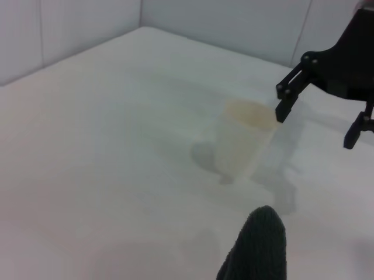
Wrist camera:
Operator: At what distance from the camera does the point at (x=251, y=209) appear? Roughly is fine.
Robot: about 0.39m
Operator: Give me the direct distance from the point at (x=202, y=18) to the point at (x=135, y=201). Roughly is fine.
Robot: about 0.60m
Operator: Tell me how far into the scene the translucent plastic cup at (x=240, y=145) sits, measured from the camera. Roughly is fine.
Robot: about 0.41m
